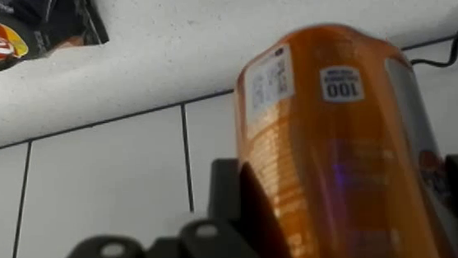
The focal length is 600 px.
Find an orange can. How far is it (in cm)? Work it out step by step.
Location: (339, 155)
Endpoints: (253, 215), (440, 158)
Size in the image = √((440 - 253)² + (215 - 158)²) = 195 px
Actual size ≈ 4.7 cm
Depth = focal length · actual size / size in the image = 600 · 4.7 / 195 = 14.5 cm
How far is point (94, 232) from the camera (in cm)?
65.0
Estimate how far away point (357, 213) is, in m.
0.124
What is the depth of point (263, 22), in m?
0.661
